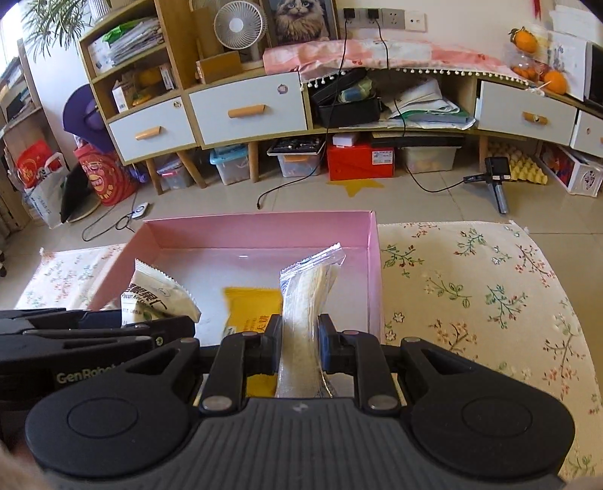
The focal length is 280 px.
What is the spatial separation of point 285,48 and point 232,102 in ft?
0.802

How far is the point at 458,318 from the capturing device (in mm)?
200

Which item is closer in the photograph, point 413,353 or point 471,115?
point 413,353

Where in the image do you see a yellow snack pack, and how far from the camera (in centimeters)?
[250, 309], 18.4 centimeters

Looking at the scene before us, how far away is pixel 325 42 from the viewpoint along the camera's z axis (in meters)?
0.693

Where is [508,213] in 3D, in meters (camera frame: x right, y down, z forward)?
(0.679, -0.137, 0.714)

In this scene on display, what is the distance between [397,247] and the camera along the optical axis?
26.4 centimetres

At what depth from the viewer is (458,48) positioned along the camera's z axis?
24.18 inches

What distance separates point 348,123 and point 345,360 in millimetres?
839

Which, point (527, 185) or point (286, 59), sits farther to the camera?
point (527, 185)

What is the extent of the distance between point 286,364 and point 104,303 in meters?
0.208

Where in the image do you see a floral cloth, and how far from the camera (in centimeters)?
[470, 294], 21.3 centimeters

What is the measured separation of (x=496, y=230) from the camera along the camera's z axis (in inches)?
10.24

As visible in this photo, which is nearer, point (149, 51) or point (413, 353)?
point (413, 353)

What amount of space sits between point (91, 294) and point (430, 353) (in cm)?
37.0

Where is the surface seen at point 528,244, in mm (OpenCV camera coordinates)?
(258, -13, 236)

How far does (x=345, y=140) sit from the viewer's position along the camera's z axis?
864 millimetres

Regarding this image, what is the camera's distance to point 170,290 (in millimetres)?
173

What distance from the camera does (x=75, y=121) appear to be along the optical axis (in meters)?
0.788

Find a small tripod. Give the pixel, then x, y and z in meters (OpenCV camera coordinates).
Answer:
[498, 181], at (0.623, -0.235, 0.695)
